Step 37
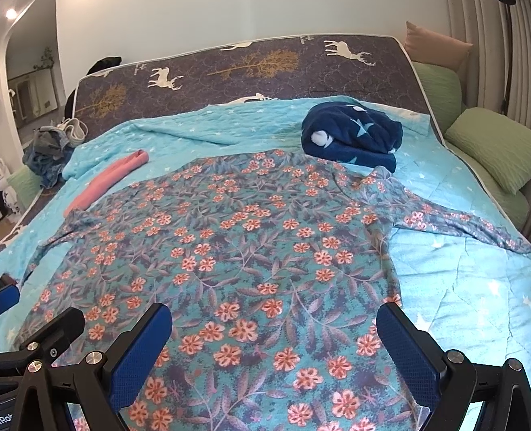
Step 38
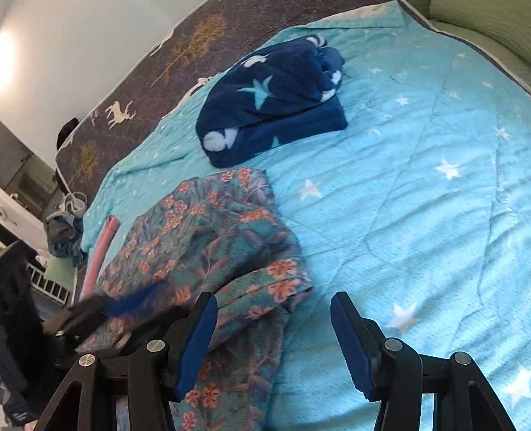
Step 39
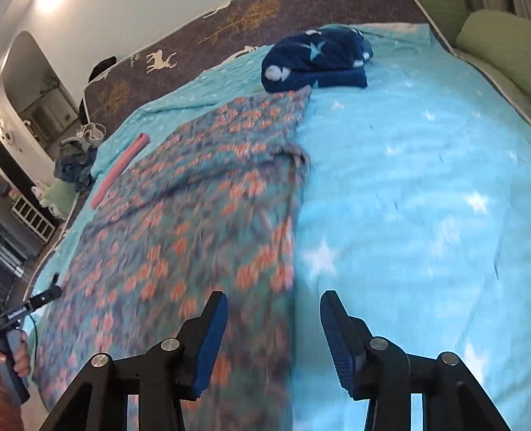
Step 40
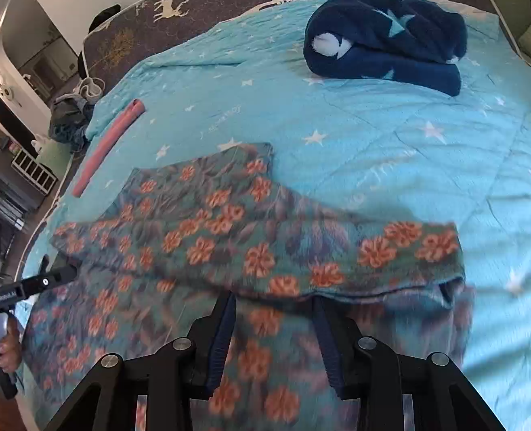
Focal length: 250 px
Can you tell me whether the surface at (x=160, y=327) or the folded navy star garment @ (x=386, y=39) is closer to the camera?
the surface at (x=160, y=327)
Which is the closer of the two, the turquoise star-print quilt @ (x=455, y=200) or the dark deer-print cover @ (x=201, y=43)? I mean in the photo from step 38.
the turquoise star-print quilt
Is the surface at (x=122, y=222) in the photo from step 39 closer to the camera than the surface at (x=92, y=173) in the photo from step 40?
yes
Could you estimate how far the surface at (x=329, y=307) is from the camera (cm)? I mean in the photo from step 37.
about 18.5 centimeters
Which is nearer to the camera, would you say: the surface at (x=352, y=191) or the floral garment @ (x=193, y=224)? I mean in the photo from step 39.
the surface at (x=352, y=191)
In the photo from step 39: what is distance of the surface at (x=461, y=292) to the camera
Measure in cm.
about 11.4 centimeters
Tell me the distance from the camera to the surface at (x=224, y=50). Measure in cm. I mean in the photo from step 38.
about 76.7 centimeters
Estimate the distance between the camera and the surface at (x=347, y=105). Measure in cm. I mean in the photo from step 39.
about 31.9 centimeters
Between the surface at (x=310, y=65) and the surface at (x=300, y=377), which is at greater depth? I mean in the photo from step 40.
the surface at (x=310, y=65)
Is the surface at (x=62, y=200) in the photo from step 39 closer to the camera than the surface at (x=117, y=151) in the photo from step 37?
no
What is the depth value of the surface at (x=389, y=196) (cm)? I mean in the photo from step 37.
about 33.8 centimeters
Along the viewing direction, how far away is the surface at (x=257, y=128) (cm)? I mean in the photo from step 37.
about 83.8 centimeters
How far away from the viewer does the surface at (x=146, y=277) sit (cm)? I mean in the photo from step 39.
about 21.6 centimeters
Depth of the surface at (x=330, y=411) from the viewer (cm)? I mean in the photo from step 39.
about 9.9 centimeters
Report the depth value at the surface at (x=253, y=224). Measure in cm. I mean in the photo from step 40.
about 15.8 centimeters
